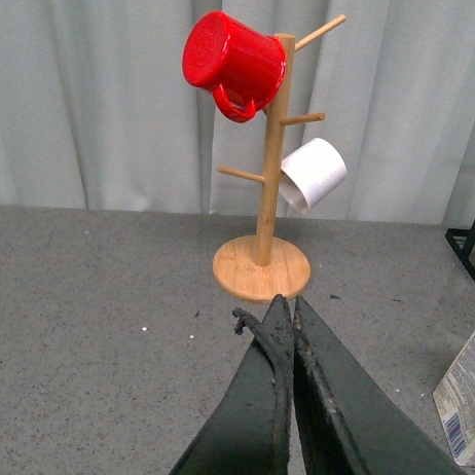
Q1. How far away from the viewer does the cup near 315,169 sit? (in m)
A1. That's 0.470 meters.

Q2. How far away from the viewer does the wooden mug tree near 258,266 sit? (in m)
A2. That's 0.541 meters.

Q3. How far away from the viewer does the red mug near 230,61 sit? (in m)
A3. That's 0.344 meters.

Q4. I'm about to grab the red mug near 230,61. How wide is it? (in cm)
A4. I'd put it at 9.3 centimeters.

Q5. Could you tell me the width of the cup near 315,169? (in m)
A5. roughly 0.063 meters

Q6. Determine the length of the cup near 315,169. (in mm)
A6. Somewhere around 90 millimeters.

